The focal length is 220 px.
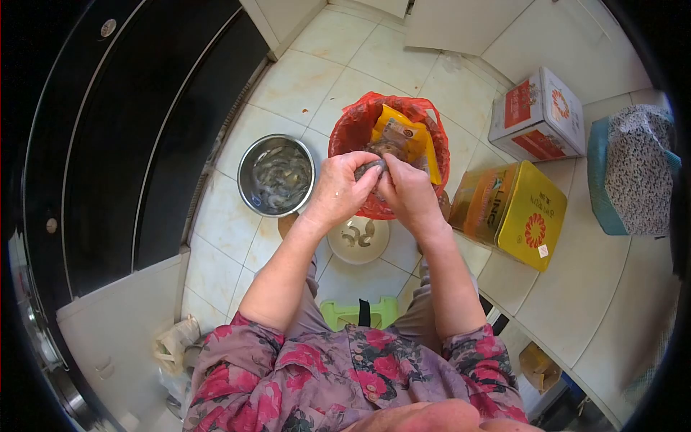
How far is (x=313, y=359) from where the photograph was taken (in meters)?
0.257

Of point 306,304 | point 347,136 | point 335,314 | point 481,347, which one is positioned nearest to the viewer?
point 481,347

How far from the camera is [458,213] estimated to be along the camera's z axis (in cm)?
71.5

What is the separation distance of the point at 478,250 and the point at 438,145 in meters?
0.549

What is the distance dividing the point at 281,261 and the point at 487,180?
60.5cm

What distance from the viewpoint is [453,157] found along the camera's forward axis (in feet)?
2.497

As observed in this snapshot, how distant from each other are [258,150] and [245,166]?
0.076 metres

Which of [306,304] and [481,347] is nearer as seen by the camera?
[481,347]

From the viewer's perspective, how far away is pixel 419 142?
500 millimetres

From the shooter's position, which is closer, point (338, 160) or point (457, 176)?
point (338, 160)

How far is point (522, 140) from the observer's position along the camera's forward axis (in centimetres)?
56.3

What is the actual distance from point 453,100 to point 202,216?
117.5 centimetres

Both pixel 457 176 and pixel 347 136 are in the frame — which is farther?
pixel 457 176

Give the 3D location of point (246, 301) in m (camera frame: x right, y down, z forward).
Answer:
(-0.154, 0.116, 0.295)

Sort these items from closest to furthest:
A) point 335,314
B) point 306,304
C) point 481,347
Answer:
1. point 481,347
2. point 306,304
3. point 335,314

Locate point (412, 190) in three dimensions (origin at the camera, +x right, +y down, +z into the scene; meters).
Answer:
(0.080, -0.043, 0.270)

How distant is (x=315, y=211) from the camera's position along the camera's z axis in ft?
0.893

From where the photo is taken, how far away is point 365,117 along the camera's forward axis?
489mm

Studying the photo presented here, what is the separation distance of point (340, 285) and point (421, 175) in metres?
0.614

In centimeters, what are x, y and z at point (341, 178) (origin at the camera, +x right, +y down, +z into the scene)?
(-0.9, -5.6, 26.5)

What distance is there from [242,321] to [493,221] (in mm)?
568

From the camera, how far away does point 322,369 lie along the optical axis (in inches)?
9.95

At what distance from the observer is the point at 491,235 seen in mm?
463
